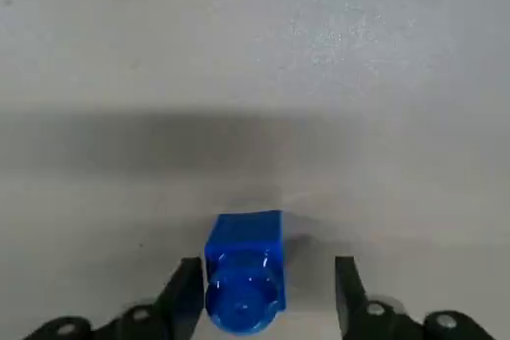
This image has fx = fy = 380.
Please report the distance between the lens and the blue block.
1. 13.2 cm
2. 28.4 cm

1.

the blue block, width
1. 2.9 cm
2. 4.7 cm
3. 1.1 cm
4. 1.8 cm

1.

